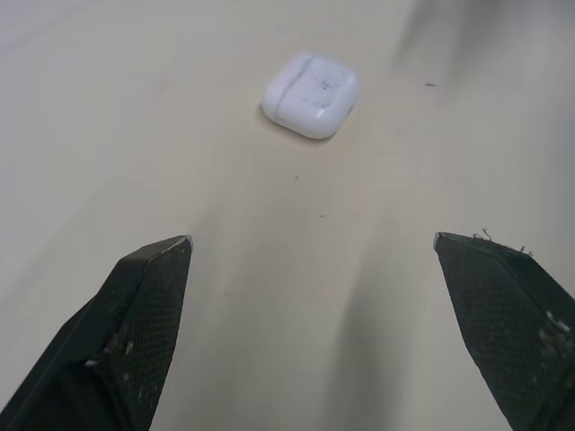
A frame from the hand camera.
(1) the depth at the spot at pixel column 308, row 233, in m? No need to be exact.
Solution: 0.16 meters
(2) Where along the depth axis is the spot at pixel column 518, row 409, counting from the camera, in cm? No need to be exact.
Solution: 7 centimeters
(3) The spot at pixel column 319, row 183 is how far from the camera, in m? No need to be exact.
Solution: 0.18 meters
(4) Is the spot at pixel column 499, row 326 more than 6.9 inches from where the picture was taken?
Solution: no
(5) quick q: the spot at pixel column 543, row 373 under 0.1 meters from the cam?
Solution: yes
